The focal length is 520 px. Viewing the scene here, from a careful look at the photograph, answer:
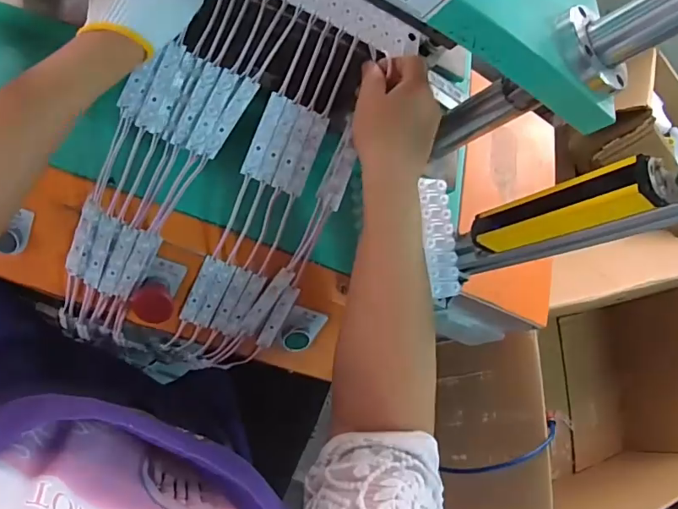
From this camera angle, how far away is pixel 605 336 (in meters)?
1.238

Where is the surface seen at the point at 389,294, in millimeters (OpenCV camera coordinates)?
(41, 32, 417)

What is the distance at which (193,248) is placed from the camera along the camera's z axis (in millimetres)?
460

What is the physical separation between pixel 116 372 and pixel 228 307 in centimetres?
21.2

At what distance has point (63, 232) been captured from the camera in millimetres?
418

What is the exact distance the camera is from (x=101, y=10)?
33.2 centimetres

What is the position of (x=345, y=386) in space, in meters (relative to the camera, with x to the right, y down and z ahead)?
(0.007, 0.108, 0.422)

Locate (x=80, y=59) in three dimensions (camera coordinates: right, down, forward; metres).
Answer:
(-0.181, -0.142, 0.322)

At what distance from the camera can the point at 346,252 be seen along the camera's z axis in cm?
50.6

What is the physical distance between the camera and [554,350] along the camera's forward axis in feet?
3.965

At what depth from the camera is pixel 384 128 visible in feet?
1.413

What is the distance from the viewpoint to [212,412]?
572 millimetres

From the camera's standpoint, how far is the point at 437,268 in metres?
0.496
